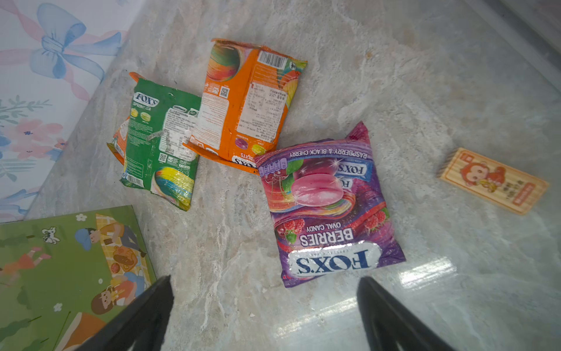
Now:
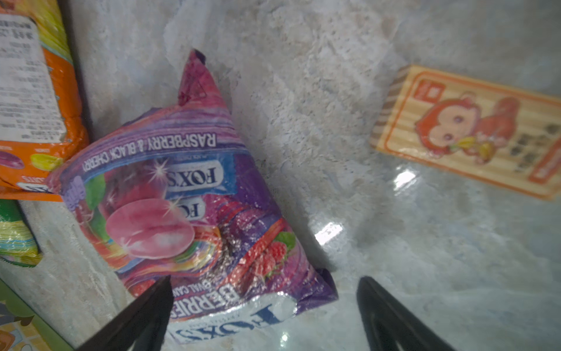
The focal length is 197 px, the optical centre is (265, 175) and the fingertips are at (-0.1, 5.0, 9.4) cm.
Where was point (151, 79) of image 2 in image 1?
[324, 126]
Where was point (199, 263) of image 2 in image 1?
[339, 211]
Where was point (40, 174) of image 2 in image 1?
[252, 154]
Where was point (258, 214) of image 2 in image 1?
[376, 194]
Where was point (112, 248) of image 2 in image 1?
[286, 197]
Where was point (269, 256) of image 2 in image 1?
[376, 218]
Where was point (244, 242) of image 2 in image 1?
[366, 206]
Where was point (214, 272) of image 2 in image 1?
[345, 218]
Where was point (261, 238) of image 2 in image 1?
[375, 207]
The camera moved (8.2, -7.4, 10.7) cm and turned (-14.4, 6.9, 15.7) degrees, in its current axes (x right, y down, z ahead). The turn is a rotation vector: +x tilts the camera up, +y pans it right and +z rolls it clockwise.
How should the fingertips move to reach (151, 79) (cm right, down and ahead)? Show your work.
Same point in image 1: (324, 126)
Lens distortion: small
With the camera's turn undone = (324, 126) rotated by (14.4, -6.9, -15.7) degrees = (280, 59)
Shift in x = 280 − 151 = 129 px
Pixels from centre = 280 − 265 = 15 px
Depth = (focal length × move right − pixels from centre × move ahead) / shift = (197 × 8.2 − 15 × 10.7) / 129 = (1615.4 − 160.5) / 129 = 1454.9 / 129 = 11.3 cm
Right of the camera ≈ -6.5 cm
Down from the camera ≈ -5.2 cm
From the fingertips = (right, down, depth) − fingertips = (-6.5, -5.2, 11.3) − (-0.1, 5.0, 9.4) = (-6.4, -10.2, 1.9) cm
If I closed now, would that point be between the fingertips? no
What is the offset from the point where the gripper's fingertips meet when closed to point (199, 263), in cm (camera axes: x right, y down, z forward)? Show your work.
Same point in image 1: (339, 211)
Lens distortion: small
With the camera's turn undone = (339, 211) rotated by (14.4, -6.9, -15.7) degrees = (313, 144)
Shift in y = 144 − 263 = -119 px
Pixels from centre = 144 − 175 = -31 px
Depth = (focal length × move down − pixels from centre × move ahead) / shift = (197 × (-7.4) − (-31) × 10.7) / (-119) = (-1457.8 − (-331.7)) / (-119) = -1126.1 / (-119) = 9.5 cm
Right of the camera ≈ -3.2 cm
Down from the camera ≈ 4.0 cm
From the fingertips = (right, down, depth) − fingertips = (-3.2, 4.0, 9.5) − (-0.1, 5.0, 9.4) = (-3.1, -1.0, 0.1) cm
If I closed now, would that point be between the fingertips? maybe
